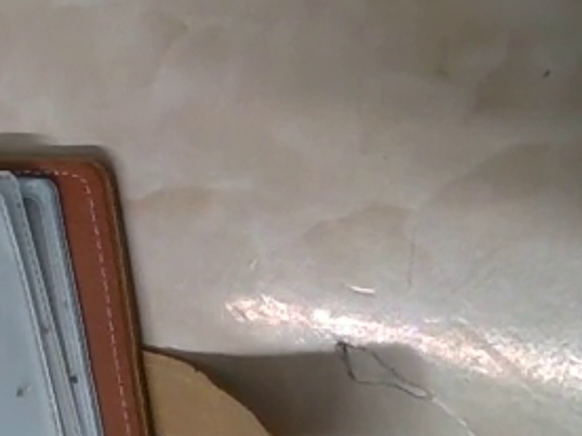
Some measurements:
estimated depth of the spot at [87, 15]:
15.2 centimeters
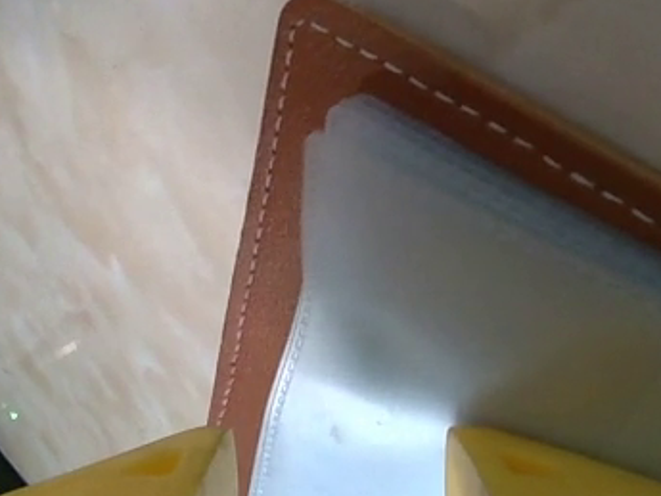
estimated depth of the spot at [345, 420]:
10.4 centimeters
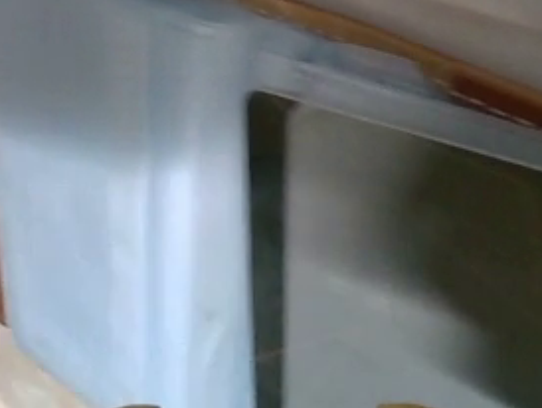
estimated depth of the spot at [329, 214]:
10.4 centimeters
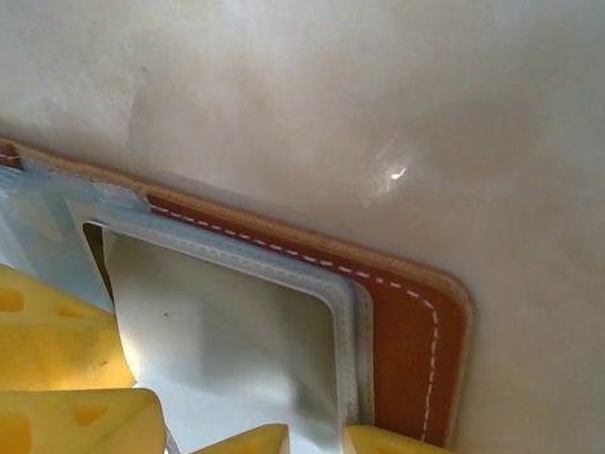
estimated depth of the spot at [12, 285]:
10.8 centimeters
